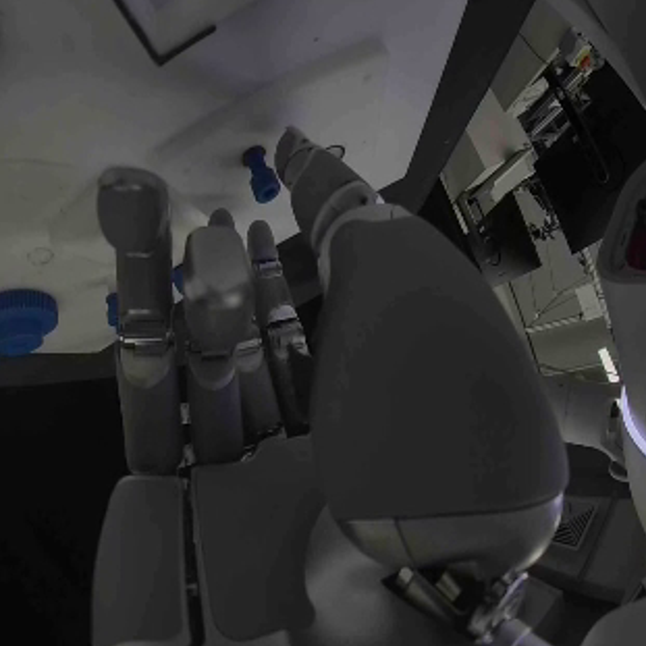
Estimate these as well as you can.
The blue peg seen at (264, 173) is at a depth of 11.6 cm.
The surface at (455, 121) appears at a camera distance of 19.8 cm.
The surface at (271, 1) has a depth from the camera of 6.5 cm.
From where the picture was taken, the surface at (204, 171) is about 11.9 cm away.
